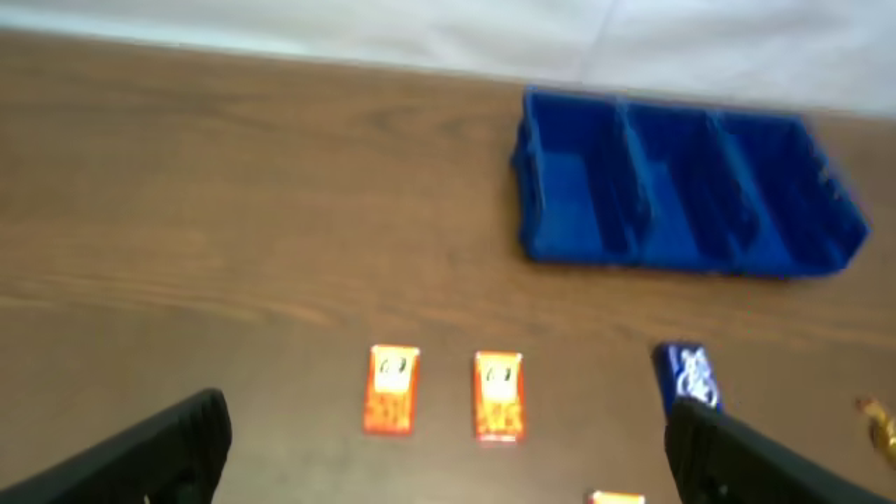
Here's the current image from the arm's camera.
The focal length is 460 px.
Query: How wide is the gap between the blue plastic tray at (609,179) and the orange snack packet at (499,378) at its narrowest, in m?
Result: 0.088 meters.
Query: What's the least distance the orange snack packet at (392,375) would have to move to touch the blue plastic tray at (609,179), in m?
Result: 0.131 meters.
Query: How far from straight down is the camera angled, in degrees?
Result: 34 degrees.
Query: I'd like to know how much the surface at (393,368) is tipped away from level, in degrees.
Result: 2 degrees.
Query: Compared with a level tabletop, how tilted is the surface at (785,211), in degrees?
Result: 90 degrees.
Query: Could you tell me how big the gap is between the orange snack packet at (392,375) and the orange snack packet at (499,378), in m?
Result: 0.045 meters.
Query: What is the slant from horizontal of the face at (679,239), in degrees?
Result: 0 degrees.
